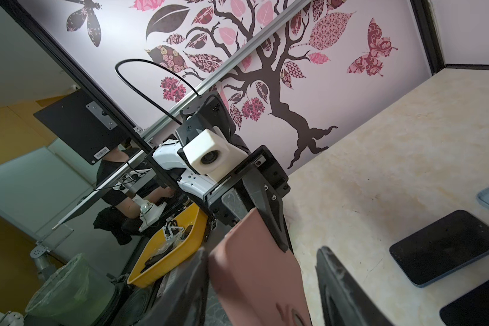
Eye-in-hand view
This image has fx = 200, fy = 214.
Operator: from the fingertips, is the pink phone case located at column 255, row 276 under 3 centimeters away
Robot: Yes.
